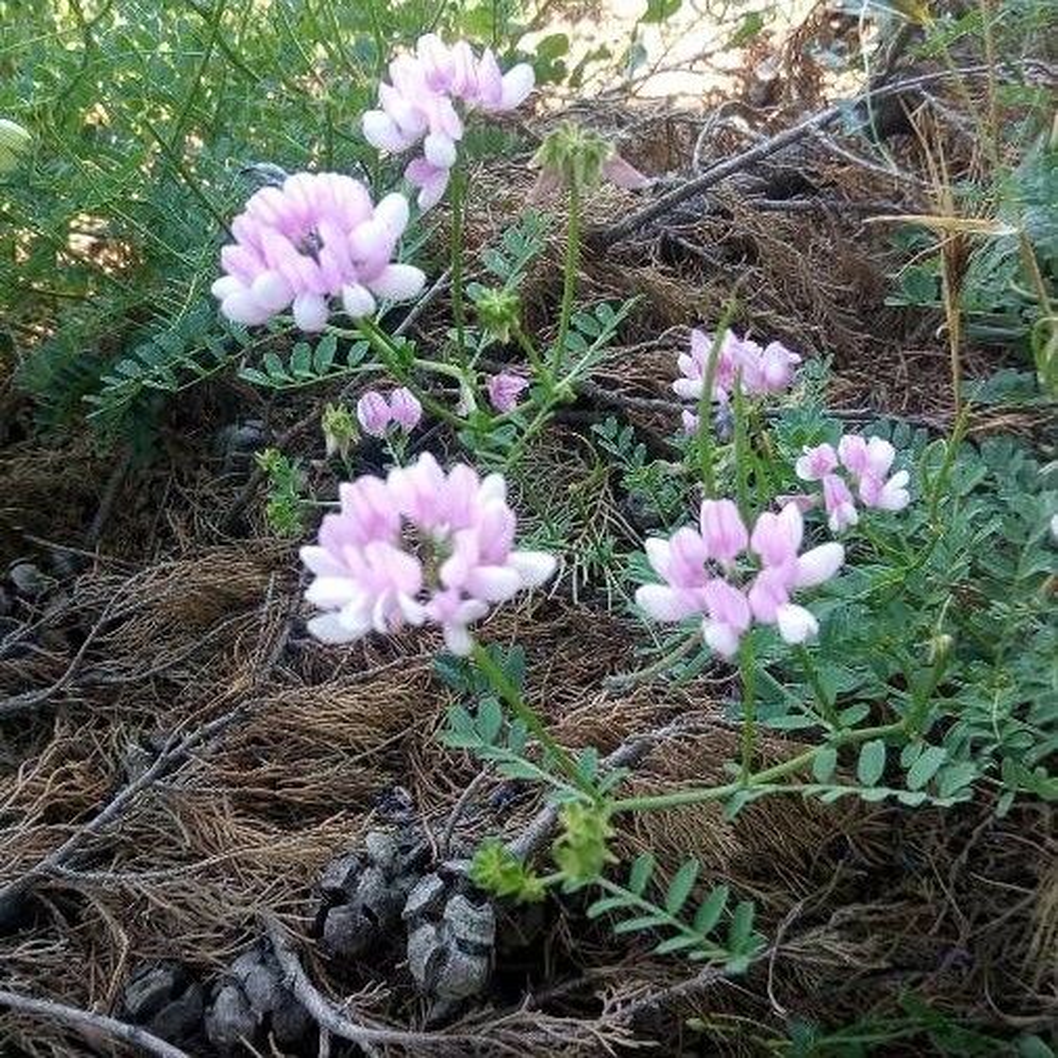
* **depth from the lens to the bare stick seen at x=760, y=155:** 50.2 cm.
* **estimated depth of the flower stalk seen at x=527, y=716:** 30.7 cm.
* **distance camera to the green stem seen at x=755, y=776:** 32.4 cm.
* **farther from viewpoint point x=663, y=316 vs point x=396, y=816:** Point x=663, y=316.
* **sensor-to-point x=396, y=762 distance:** 40.9 cm.
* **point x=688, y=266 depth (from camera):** 51.7 cm.
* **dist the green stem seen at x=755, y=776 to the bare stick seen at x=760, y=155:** 21.9 cm.
